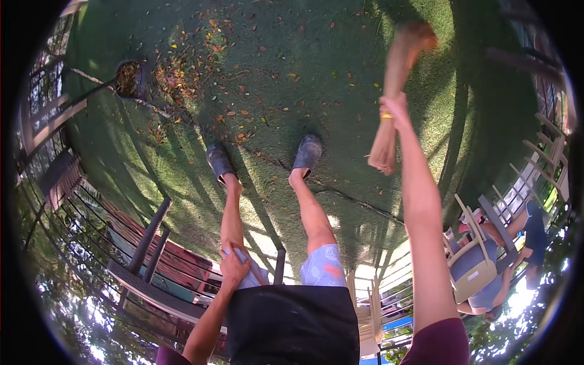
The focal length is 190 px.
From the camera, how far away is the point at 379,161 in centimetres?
42.5

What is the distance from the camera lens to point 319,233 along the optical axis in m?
0.56

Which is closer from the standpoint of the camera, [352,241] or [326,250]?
[326,250]

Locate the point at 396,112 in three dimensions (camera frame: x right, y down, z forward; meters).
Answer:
(0.254, -0.168, 0.412)

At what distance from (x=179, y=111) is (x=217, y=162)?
33.9 cm

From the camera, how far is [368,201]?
3.511 ft

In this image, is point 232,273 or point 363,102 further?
point 363,102

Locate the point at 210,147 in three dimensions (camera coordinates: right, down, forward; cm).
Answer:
(-41.6, -14.1, 82.0)

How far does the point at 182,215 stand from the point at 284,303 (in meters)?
1.19

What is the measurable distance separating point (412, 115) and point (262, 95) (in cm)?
70.2

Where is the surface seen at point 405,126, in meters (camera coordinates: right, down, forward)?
(0.256, -0.121, 0.377)

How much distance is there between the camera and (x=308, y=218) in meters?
0.65

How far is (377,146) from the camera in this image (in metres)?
0.43

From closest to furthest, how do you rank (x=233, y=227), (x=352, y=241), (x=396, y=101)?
1. (x=396, y=101)
2. (x=233, y=227)
3. (x=352, y=241)

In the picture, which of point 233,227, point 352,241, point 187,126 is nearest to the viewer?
point 233,227

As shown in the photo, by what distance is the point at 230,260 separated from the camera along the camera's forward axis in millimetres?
507

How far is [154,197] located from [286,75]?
4.156 ft

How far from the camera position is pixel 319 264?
47.4cm

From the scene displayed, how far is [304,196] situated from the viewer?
74.1 cm

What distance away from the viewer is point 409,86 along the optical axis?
655 millimetres

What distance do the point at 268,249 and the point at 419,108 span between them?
140.3 centimetres

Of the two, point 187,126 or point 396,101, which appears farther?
point 187,126

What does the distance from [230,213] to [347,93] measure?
0.71 m
